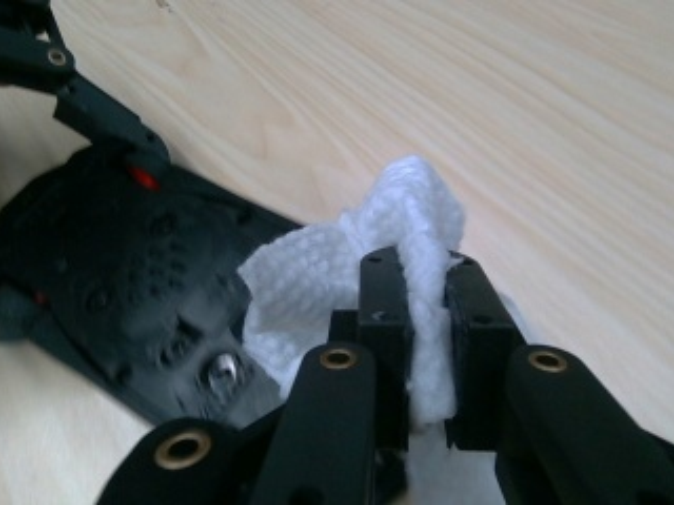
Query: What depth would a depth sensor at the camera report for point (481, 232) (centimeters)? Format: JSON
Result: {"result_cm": 17.2}
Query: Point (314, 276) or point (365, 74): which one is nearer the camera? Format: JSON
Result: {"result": "point (314, 276)"}
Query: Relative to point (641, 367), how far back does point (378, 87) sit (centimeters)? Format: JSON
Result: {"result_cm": 8.6}
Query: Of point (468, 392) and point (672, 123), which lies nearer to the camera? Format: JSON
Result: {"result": "point (468, 392)"}
